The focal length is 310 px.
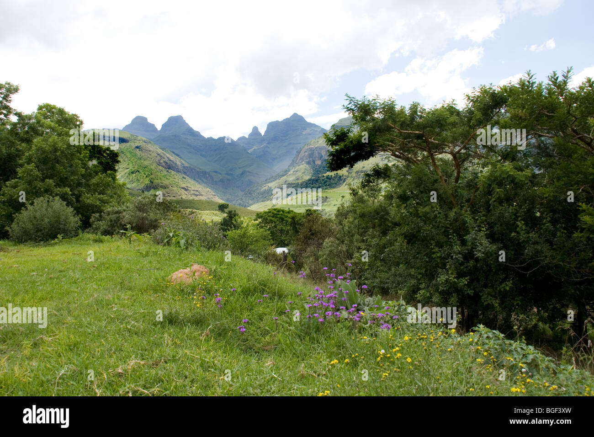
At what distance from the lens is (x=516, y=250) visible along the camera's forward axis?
10.2 meters

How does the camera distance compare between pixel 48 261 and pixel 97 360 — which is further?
pixel 48 261

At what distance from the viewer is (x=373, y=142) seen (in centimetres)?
1309

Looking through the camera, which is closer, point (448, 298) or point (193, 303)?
point (193, 303)

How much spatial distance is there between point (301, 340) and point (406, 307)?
1775mm

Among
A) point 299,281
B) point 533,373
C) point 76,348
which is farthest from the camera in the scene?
point 299,281

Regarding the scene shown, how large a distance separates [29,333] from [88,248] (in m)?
7.59

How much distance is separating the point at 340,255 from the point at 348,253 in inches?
23.8

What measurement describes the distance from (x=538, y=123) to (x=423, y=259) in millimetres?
5541

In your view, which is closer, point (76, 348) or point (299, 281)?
point (76, 348)

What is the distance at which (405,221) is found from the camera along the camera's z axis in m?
12.2

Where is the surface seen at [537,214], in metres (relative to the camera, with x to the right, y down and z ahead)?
(8.11, -0.13, 10.51)

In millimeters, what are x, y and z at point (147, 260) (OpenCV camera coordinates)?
(-3955, 1105, 8234)

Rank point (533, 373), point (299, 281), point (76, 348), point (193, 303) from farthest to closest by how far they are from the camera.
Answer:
point (299, 281)
point (193, 303)
point (76, 348)
point (533, 373)

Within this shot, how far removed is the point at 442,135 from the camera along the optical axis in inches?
472

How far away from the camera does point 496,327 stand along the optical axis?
32.7 feet

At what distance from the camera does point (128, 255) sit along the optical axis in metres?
9.06

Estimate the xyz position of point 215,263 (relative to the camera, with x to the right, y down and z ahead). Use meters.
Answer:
(-1.86, 1.02, 7.14)

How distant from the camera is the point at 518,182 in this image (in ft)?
31.1

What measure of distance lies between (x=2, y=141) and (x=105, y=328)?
24070 millimetres

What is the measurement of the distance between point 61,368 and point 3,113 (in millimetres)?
27806

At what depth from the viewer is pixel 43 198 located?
15984 millimetres

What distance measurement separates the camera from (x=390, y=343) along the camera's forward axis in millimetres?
3477
